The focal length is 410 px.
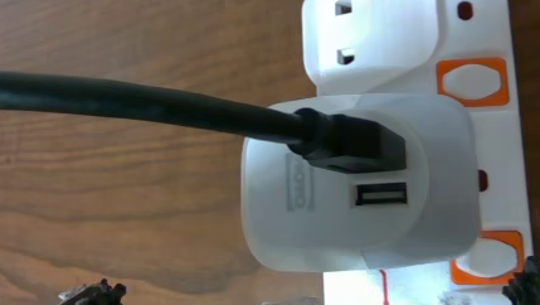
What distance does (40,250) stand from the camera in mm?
261

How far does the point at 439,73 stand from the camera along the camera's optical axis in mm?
128

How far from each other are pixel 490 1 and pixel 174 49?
6.21 inches

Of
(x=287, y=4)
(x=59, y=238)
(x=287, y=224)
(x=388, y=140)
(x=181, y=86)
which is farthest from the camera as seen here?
(x=59, y=238)

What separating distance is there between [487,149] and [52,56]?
0.268m

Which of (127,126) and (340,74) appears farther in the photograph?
(127,126)

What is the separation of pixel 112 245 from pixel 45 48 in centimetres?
14.4

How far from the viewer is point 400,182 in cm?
10.0

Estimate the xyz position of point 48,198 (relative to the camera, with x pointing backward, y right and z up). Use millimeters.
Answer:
(-263, -136, -29)

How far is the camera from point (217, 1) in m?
0.216

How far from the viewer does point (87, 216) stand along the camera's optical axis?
244 mm

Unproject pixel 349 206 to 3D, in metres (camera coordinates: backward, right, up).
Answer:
(-0.106, 0.021, -0.014)

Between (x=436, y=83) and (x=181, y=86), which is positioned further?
(x=181, y=86)

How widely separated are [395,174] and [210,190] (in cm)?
12.0

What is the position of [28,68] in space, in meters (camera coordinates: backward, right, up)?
(-0.289, -0.163, 0.057)

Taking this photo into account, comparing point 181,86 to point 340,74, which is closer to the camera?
point 340,74

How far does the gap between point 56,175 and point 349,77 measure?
0.204m

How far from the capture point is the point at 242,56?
0.204 meters

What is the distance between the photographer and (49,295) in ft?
0.826

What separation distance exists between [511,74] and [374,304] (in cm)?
8.7

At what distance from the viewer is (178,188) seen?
214mm

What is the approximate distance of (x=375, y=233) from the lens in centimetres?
10.2

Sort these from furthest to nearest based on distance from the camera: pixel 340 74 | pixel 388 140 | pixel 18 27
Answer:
pixel 18 27
pixel 340 74
pixel 388 140
